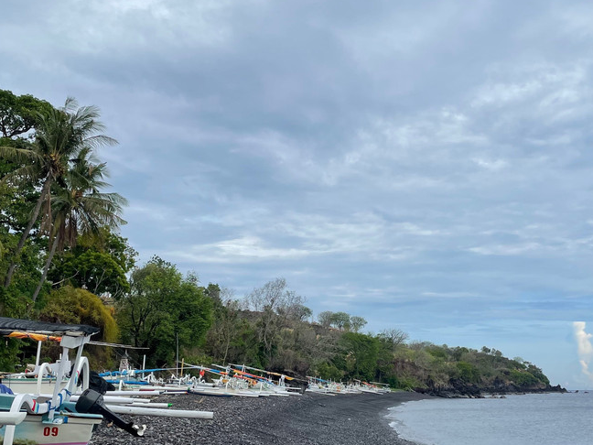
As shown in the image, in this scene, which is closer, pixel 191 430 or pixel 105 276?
pixel 191 430

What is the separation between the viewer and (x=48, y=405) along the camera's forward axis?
8964 millimetres

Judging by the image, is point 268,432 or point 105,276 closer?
point 268,432

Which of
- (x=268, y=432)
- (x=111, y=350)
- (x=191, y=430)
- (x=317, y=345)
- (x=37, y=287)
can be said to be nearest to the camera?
(x=191, y=430)

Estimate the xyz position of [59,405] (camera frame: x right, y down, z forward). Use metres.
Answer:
(-3.71, 2.87, 9.43)

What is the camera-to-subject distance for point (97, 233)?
34022mm

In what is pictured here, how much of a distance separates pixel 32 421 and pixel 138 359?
3856 centimetres

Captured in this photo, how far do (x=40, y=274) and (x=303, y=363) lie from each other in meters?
45.7

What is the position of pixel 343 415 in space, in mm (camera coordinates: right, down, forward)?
(3177, 13069, 40953)

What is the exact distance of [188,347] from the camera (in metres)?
48.6

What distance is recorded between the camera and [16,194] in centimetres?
3460

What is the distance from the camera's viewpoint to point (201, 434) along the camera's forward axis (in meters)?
16.0

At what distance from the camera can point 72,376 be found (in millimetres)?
11003

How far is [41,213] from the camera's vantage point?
3303cm

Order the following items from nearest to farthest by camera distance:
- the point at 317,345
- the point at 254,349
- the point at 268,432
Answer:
the point at 268,432, the point at 254,349, the point at 317,345

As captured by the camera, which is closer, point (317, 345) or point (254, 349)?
point (254, 349)

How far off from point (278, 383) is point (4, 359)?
1347 inches

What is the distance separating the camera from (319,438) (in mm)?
23547

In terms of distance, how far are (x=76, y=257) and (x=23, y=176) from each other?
1149 cm

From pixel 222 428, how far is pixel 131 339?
28.1 meters

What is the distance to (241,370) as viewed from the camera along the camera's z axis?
55290 millimetres

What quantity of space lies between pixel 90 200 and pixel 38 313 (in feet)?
21.4

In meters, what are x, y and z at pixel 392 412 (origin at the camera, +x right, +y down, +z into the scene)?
(8.55, 17.06, 54.29)
